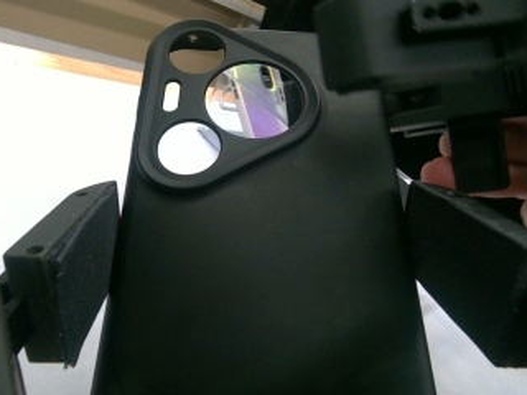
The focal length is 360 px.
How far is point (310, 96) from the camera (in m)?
0.095
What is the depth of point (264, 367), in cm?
7.1
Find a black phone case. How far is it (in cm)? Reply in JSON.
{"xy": [264, 297], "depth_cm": 7.6}
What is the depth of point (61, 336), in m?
0.065
